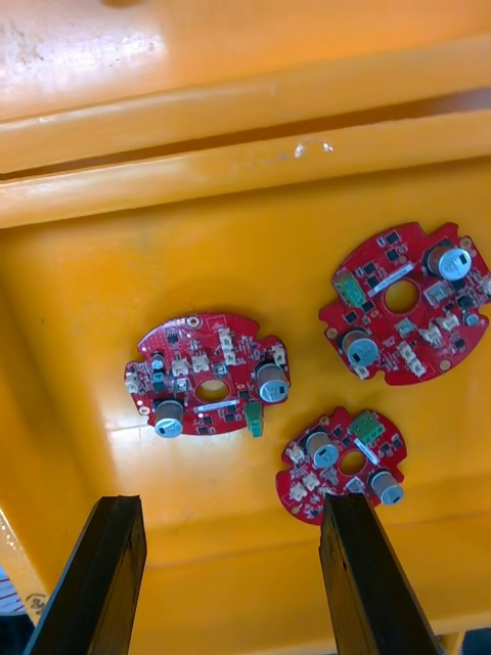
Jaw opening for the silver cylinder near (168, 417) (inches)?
0.6 inches.
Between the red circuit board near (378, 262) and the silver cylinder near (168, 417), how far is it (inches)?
5.6 inches.
